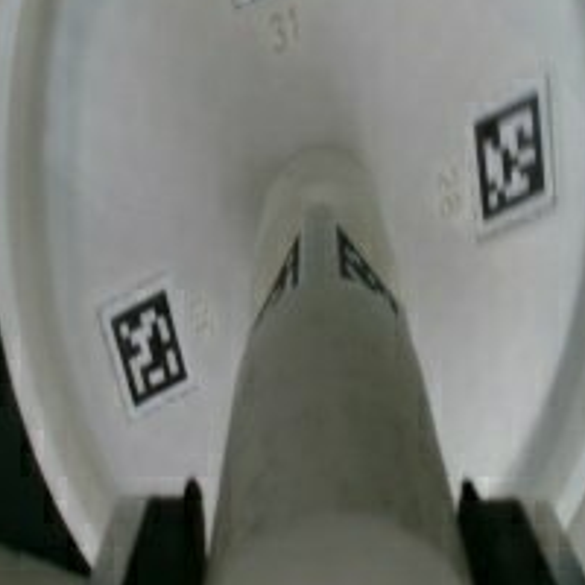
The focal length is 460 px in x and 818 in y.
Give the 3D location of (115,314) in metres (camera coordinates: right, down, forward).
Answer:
(-0.060, 0.004, 0.160)

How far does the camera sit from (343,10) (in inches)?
5.38

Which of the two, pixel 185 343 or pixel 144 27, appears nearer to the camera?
pixel 144 27

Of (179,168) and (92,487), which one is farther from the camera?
(92,487)

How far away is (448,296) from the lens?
15.7 centimetres

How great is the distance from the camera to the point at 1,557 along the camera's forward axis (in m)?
0.182

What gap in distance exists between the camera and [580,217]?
0.150 meters

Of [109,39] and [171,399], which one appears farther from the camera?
[171,399]

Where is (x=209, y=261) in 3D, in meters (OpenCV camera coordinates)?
(-0.028, -0.006, 0.155)

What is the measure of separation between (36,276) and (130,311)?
30 millimetres

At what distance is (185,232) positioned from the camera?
0.500 ft

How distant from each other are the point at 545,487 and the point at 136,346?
149 millimetres

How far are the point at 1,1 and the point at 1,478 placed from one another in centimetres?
9.9

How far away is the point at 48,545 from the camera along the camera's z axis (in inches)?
7.26

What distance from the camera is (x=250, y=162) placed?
14.8cm

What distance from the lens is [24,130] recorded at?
14.4 cm

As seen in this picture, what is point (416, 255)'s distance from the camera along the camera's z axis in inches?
6.07

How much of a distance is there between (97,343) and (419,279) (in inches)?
4.38

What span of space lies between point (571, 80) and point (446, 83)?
39 mm

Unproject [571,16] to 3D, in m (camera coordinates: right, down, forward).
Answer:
(0.083, -0.046, 0.136)

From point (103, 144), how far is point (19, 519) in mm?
95
